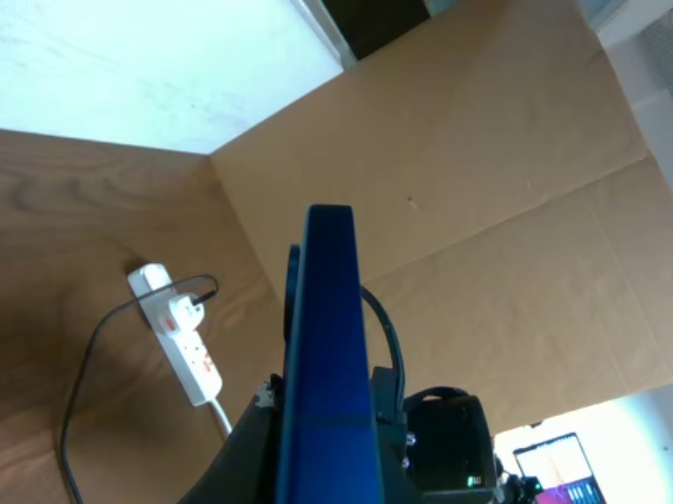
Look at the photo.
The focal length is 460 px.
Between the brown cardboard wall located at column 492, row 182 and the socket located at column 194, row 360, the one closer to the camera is the socket.
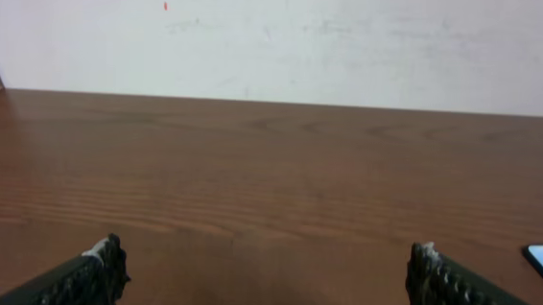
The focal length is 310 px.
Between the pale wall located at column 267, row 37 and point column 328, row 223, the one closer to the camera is point column 328, row 223.
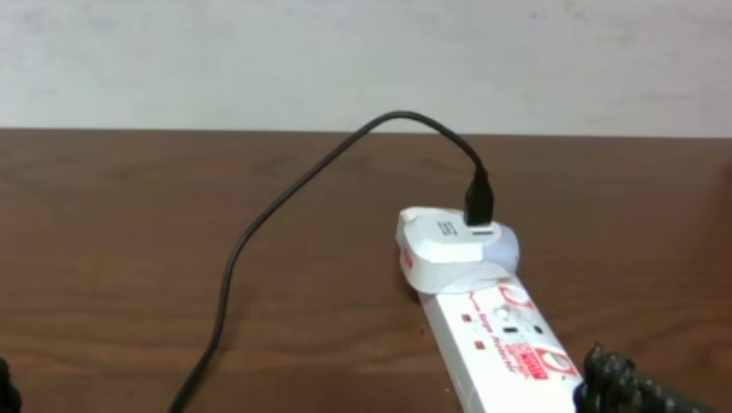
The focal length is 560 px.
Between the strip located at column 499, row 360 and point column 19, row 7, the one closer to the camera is the strip located at column 499, row 360.
